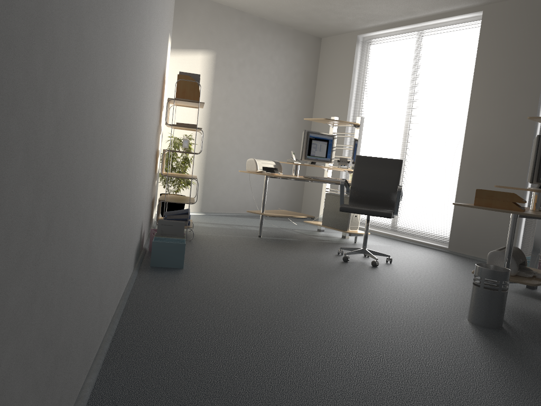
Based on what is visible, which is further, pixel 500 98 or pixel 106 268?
pixel 500 98

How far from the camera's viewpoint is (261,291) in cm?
319

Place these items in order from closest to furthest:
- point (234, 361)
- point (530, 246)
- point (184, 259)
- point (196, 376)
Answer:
point (196, 376) < point (234, 361) < point (184, 259) < point (530, 246)

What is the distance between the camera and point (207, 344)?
86.3 inches

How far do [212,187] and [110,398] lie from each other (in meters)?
5.36

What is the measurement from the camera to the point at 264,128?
24.0ft

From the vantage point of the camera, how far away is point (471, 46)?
576 cm

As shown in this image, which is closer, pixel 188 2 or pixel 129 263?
pixel 129 263

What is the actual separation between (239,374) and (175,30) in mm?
5373

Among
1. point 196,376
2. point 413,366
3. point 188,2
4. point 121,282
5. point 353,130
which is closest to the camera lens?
point 196,376

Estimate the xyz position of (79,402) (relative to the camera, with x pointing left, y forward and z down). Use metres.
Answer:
(0.63, 1.54, 0.65)

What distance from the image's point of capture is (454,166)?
586 cm

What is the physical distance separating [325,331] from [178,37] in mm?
4978

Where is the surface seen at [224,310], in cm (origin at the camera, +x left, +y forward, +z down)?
(27, 270, 62)

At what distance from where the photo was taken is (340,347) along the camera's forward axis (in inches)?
92.2

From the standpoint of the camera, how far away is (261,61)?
280 inches

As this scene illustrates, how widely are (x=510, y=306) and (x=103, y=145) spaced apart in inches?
126

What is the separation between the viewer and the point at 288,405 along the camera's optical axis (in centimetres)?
172

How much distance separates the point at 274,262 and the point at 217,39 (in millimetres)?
3853

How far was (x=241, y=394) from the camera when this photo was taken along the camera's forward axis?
1.76 m

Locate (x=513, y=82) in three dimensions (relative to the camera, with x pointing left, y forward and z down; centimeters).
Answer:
(-273, 525, -135)

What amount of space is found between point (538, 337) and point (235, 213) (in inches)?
193

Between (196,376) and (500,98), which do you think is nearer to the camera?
(196,376)
